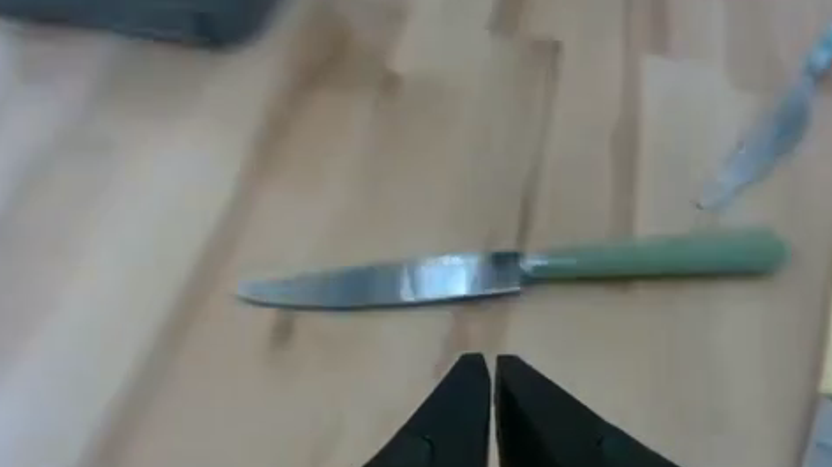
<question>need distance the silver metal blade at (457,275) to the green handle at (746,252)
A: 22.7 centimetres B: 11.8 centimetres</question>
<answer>B</answer>
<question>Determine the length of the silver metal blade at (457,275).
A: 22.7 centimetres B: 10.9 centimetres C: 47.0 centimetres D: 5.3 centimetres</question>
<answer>B</answer>
